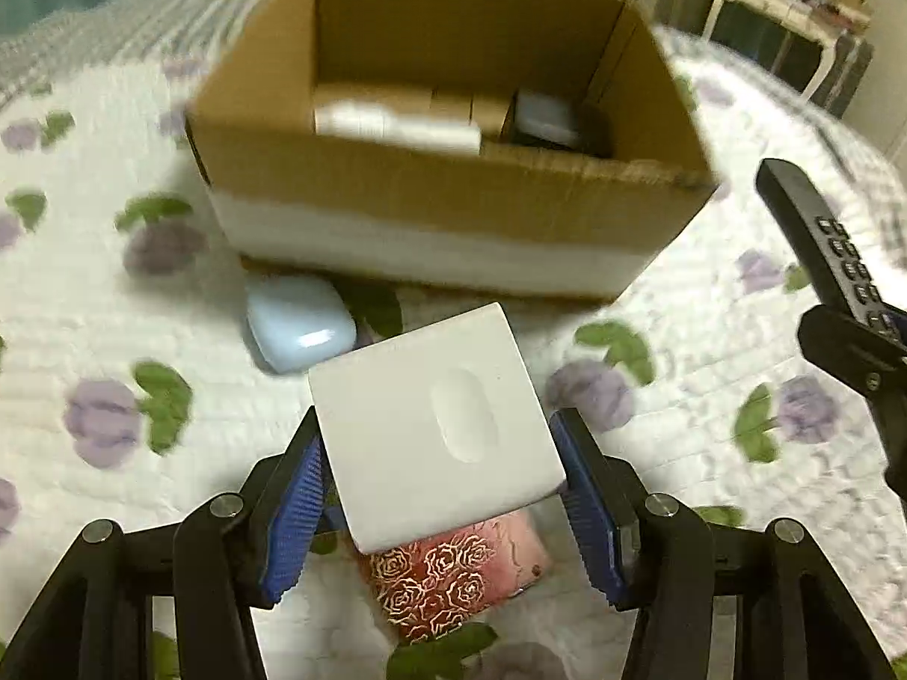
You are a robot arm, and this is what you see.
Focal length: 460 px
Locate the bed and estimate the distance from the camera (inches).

(48,310), 7.3 inches

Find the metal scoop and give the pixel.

not in view

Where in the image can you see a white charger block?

(433,424)

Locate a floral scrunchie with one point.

not found

